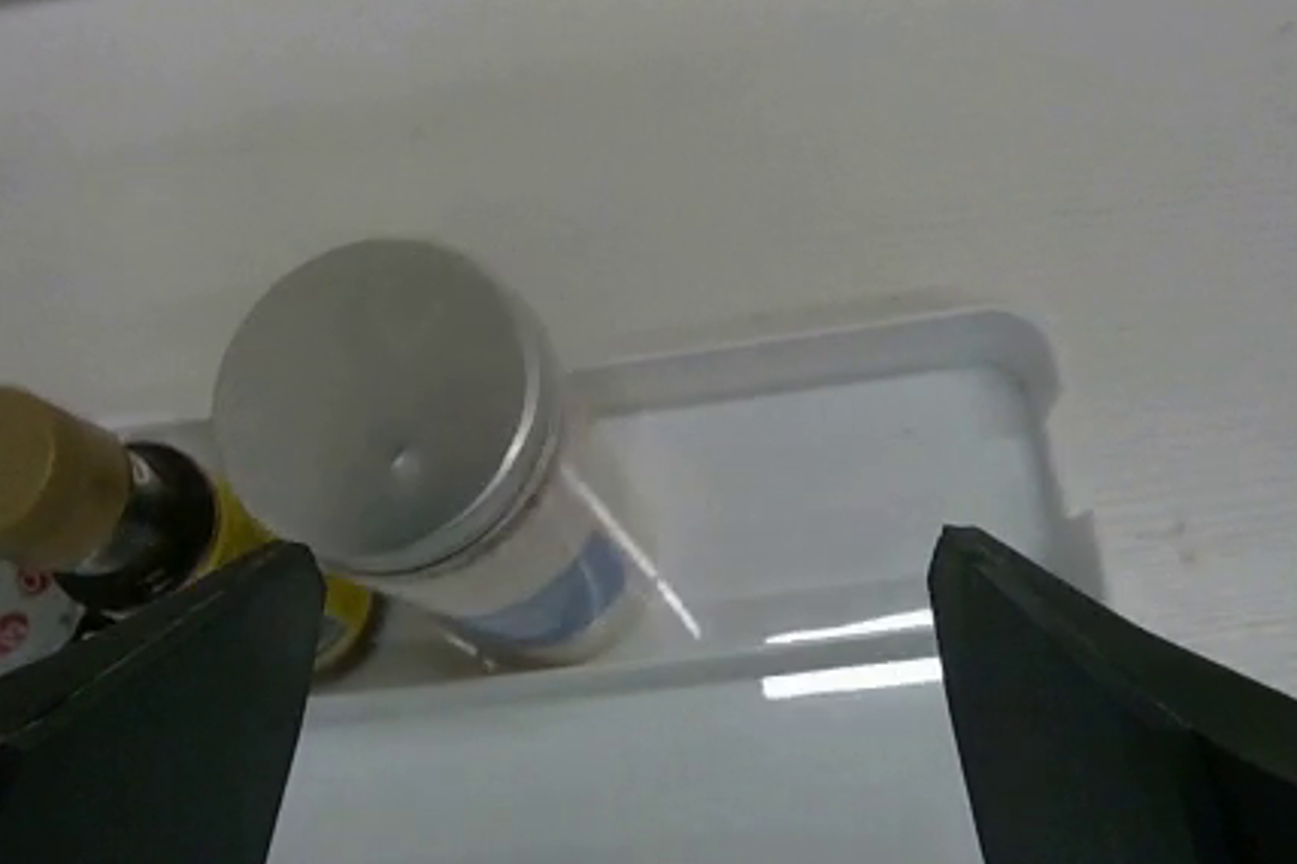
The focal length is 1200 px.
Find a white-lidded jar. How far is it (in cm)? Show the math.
Location: (392, 413)
Endpoints: (367, 579), (533, 315)
Size in pixels = √((533 - 367)² + (579 - 315)²) = 312 px
Physical size ≈ 5.2 cm
Depth = focal length · physical size / size in pixels = 1200 · 5.2 / 312 = 20.0 cm
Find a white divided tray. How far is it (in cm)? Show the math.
Location: (789, 474)
Endpoints: (660, 355), (710, 679)
Size in pixels = √((710 - 660)² + (679 - 355)²) = 328 px
Physical size ≈ 9.4 cm
Depth = focal length · physical size / size in pixels = 1200 · 9.4 / 328 = 34.4 cm
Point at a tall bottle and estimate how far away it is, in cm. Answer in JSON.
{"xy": [13, 474], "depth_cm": 20.1}
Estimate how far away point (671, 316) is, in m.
0.365
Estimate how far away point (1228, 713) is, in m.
0.086
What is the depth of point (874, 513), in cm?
33.5
